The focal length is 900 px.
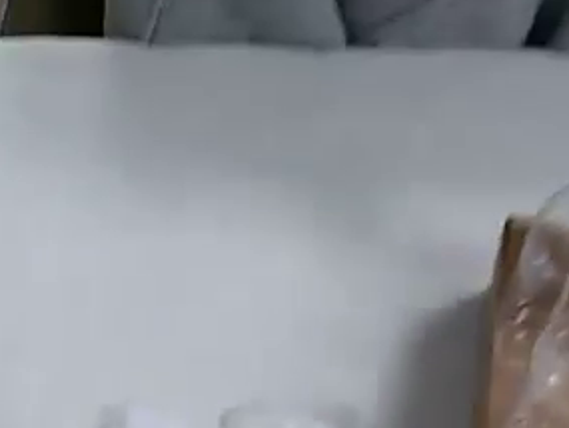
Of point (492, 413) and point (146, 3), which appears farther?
point (146, 3)

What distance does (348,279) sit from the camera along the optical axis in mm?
391

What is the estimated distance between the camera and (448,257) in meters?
0.40

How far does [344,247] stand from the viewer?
0.40 metres

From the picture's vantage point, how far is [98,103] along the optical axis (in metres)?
0.45

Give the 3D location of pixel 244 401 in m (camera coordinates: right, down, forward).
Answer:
(-0.016, 0.076, 0.360)

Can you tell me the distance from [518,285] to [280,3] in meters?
0.20

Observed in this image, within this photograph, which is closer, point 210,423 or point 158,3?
point 210,423

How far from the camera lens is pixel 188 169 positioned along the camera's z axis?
1.399ft

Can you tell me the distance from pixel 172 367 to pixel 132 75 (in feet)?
0.53

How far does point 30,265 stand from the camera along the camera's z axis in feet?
1.31

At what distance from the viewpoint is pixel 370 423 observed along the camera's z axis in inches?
13.91

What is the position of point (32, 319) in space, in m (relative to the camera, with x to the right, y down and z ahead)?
(-0.107, 0.045, 0.384)

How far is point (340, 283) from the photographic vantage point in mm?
390

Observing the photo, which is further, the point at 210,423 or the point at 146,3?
the point at 146,3

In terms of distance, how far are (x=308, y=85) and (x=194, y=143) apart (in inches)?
2.54

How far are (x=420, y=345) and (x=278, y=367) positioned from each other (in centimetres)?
6.0

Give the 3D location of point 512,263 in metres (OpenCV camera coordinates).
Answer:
(0.088, 0.019, 0.345)

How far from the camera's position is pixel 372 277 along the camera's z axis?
391mm

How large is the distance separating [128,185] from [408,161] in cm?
13.1

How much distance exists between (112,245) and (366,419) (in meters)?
0.14
